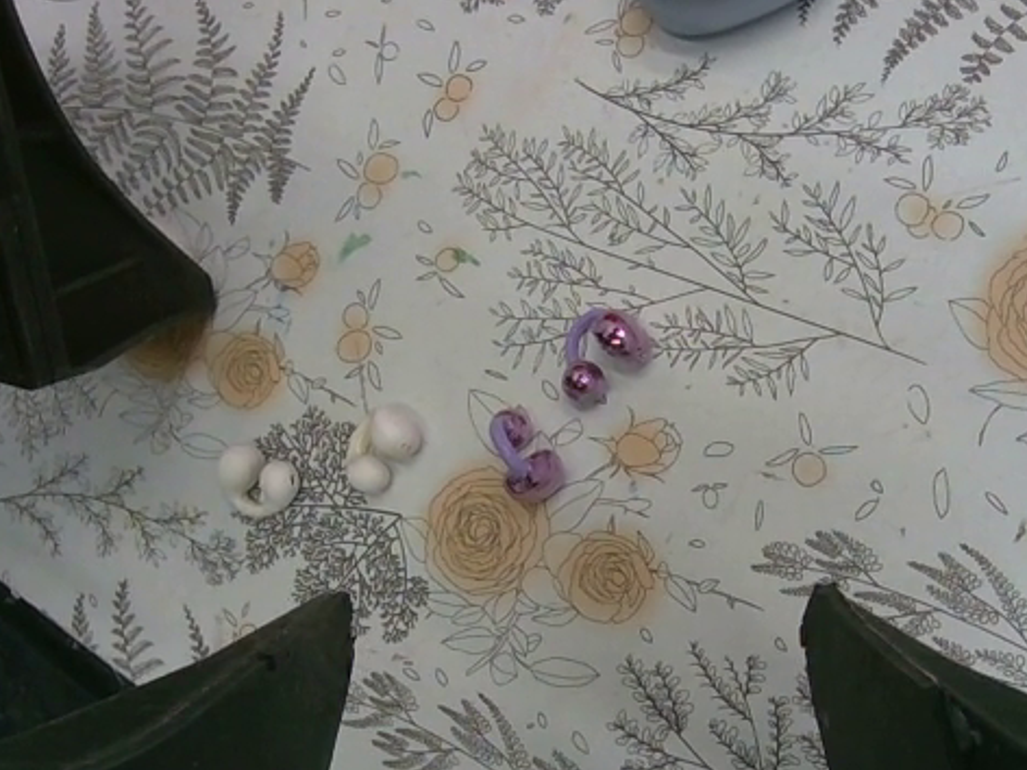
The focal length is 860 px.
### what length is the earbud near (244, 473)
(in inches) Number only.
1.1

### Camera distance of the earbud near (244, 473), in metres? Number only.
0.279

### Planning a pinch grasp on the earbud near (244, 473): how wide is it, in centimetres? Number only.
1.9

